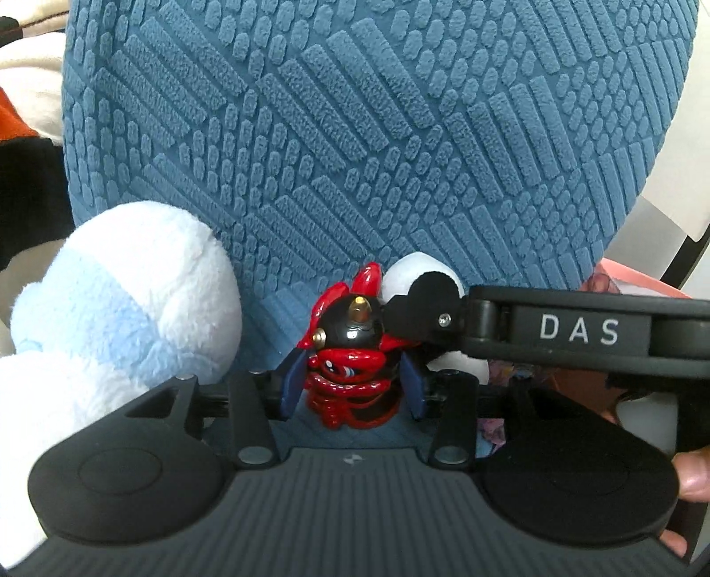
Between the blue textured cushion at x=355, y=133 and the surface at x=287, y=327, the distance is 12.7 centimetres.
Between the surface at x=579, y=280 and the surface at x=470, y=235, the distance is 10.0 centimetres.
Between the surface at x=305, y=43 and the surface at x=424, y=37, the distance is 5.9 centimetres.
